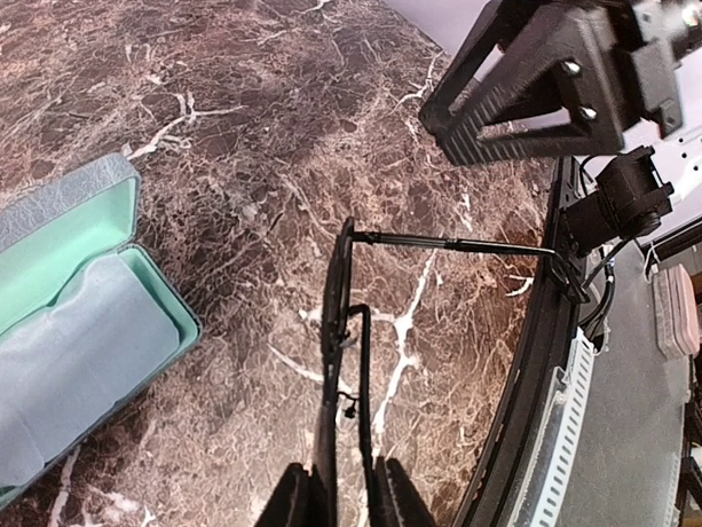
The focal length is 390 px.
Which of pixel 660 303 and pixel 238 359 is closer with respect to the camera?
pixel 238 359

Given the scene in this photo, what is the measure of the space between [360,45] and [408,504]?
0.445 meters

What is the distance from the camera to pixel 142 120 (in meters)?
0.239

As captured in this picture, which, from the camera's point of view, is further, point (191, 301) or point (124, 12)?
point (124, 12)

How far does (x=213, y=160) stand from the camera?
0.255m

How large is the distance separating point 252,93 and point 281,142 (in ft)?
0.179

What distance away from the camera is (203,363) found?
0.666 feet

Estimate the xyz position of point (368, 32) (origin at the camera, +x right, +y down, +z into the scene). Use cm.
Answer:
(2.3, -28.0, 42.2)

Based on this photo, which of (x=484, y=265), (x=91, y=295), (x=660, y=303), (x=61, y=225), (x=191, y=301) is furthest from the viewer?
(x=660, y=303)

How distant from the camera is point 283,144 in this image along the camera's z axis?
289 mm

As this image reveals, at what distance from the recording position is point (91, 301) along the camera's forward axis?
0.163 m

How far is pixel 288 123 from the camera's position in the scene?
0.301 metres

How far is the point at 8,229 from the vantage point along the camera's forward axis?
105 millimetres

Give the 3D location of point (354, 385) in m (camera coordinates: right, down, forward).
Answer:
(0.002, 0.077, 0.242)

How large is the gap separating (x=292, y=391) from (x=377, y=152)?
8.48 inches

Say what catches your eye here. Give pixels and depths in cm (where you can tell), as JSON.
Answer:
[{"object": "pale grey-blue cloth", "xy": [58, 382], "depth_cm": 15.3}, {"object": "case", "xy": [47, 249], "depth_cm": 13.5}, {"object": "wire-framed sunglasses", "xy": [336, 301]}]

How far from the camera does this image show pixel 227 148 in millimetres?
264

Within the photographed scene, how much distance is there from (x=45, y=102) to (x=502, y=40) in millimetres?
292
